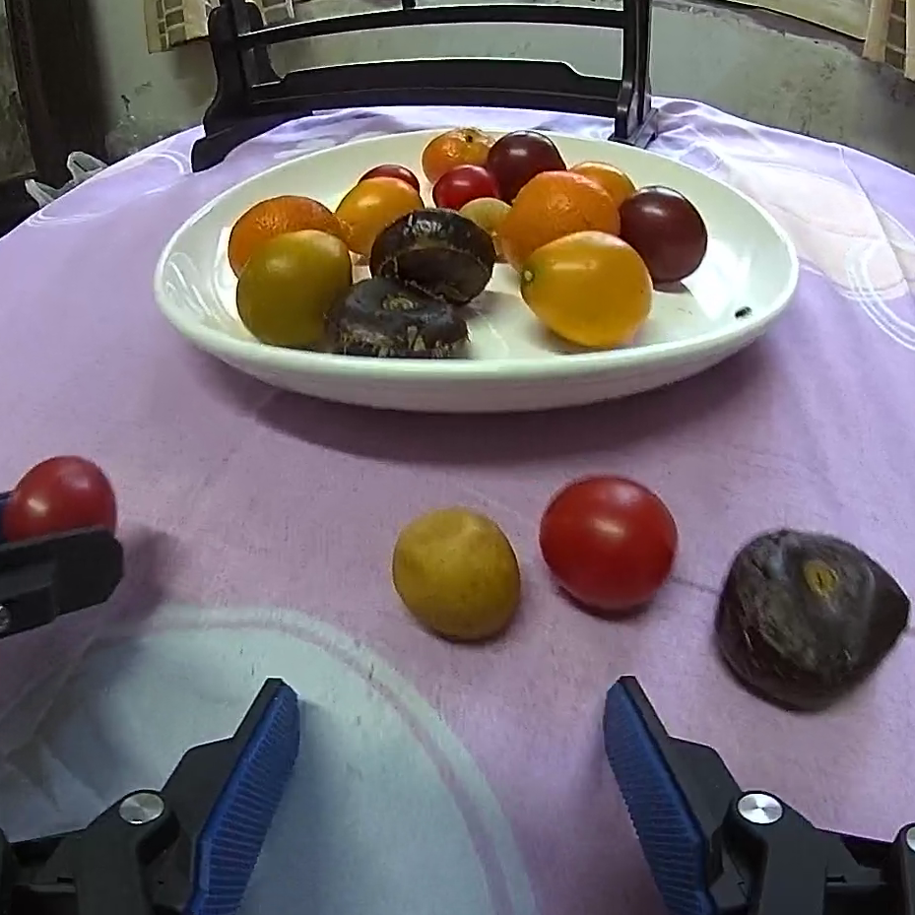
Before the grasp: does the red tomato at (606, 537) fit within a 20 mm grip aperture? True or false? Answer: False.
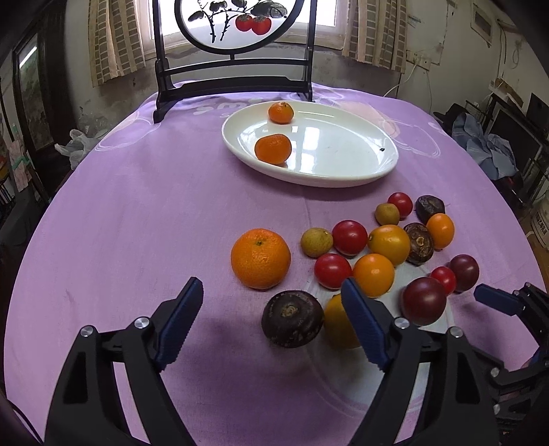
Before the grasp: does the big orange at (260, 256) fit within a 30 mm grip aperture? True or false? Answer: False.
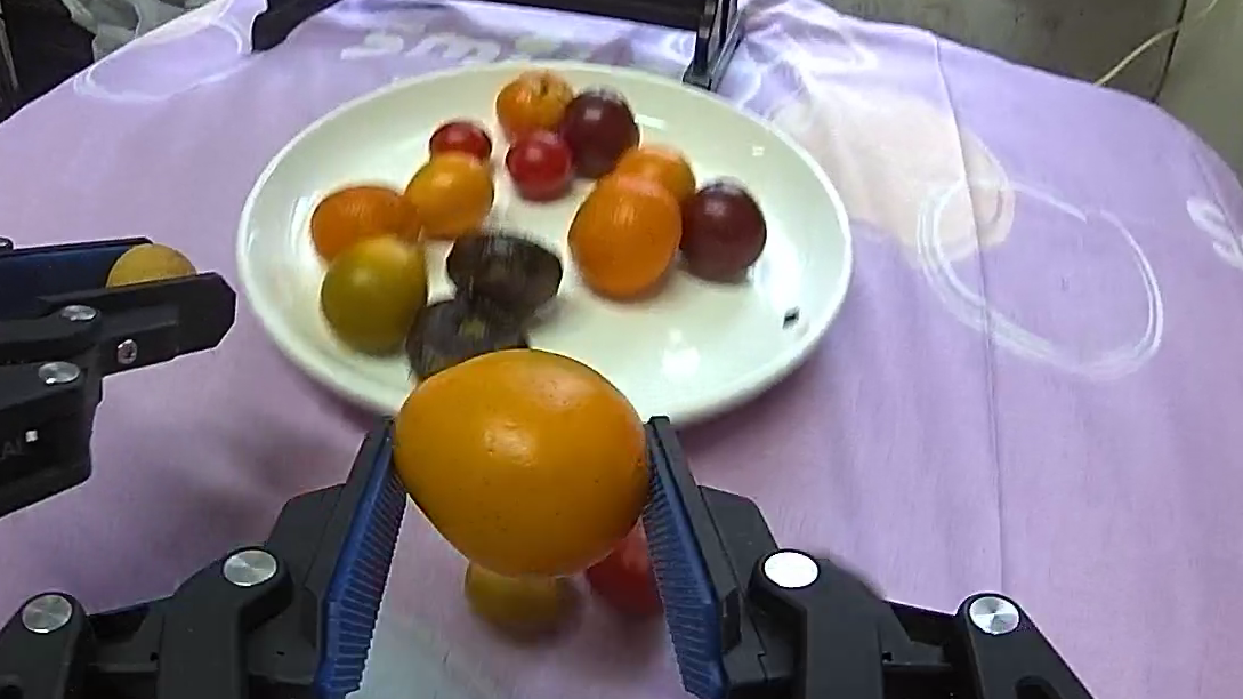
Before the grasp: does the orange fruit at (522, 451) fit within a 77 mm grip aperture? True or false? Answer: True.
